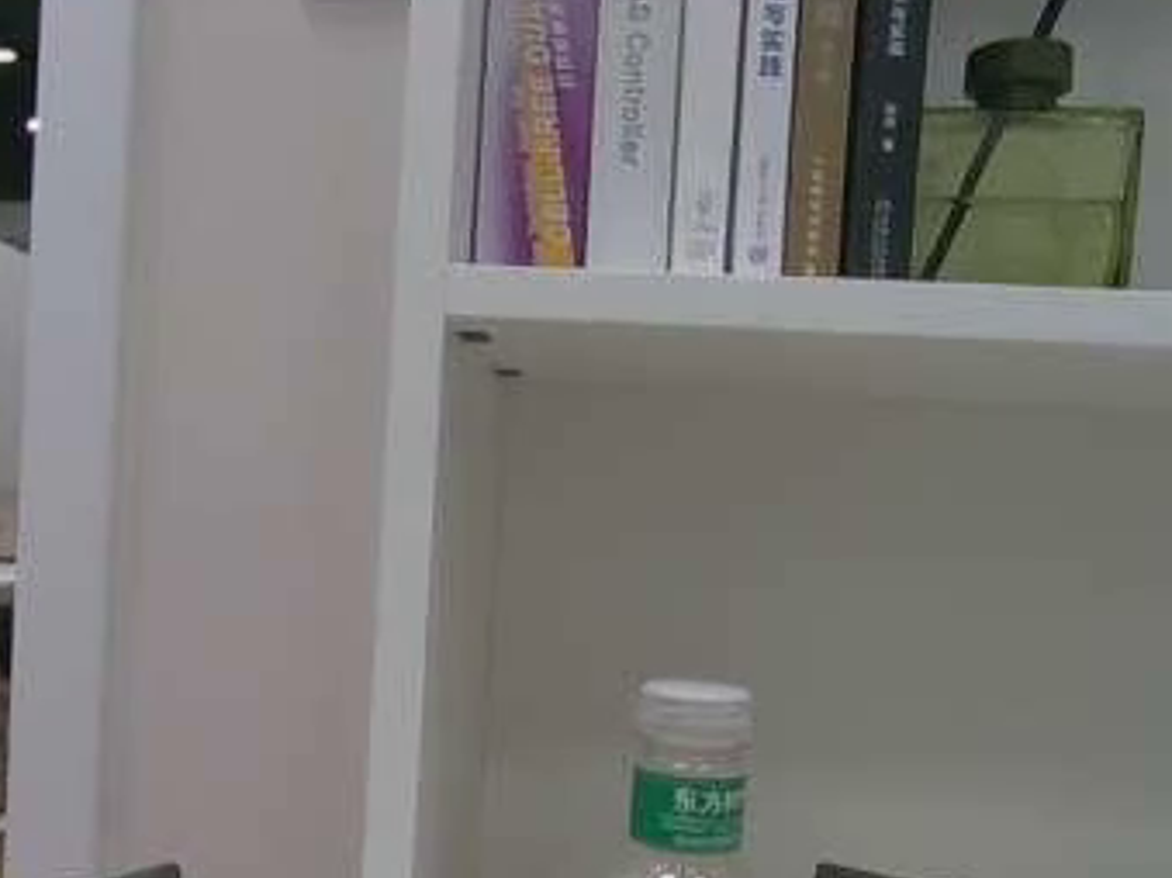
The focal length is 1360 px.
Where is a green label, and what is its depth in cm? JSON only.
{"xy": [682, 817], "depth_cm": 47.5}
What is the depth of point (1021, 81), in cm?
54.2
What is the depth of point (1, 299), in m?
6.496
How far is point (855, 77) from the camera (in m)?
0.492
